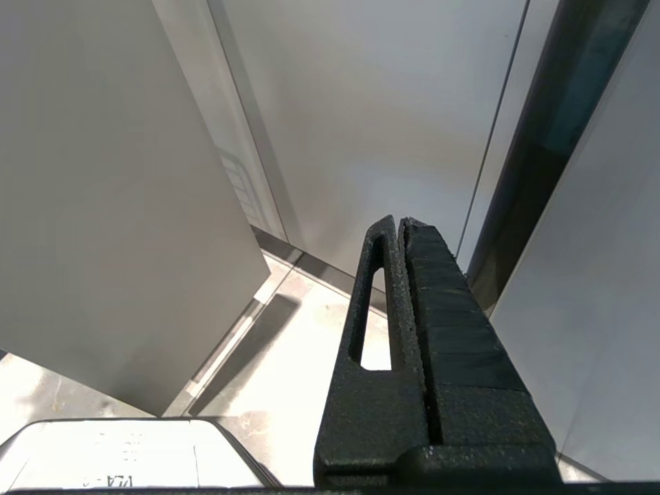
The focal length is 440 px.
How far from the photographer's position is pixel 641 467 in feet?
1.458

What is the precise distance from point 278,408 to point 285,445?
0.145 feet

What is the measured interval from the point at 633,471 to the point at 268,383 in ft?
1.426

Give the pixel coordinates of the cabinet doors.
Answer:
[61, 206]

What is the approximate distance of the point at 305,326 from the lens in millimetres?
595

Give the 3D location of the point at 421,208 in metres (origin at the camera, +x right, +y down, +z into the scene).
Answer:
(0.090, -0.038, 0.432)

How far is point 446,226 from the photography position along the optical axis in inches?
16.85

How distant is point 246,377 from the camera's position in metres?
0.569

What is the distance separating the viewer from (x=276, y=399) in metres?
0.552

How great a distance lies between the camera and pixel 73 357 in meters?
0.397

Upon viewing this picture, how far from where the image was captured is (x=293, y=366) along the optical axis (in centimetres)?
56.9

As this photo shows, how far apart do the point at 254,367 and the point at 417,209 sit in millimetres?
297

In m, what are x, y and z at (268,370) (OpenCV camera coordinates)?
(-0.077, 0.156, 0.570)

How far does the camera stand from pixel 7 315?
332 millimetres
